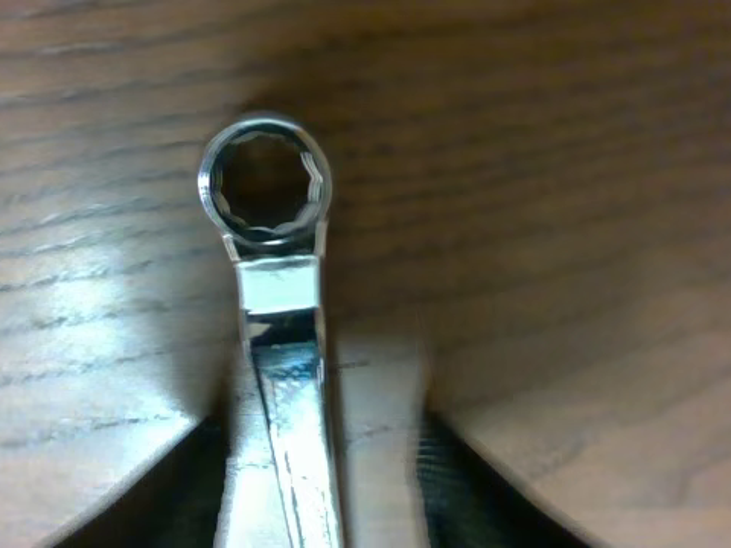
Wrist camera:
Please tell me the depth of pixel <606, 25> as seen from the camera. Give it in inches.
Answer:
2.9 in from the camera.
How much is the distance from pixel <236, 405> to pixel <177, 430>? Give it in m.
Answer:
0.013 m
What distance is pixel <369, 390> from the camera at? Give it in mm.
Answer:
About 94 mm.
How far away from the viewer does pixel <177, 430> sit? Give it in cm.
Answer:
It's about 9.2 cm away.
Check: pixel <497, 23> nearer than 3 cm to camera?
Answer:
No
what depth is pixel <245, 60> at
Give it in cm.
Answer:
6.9 cm.
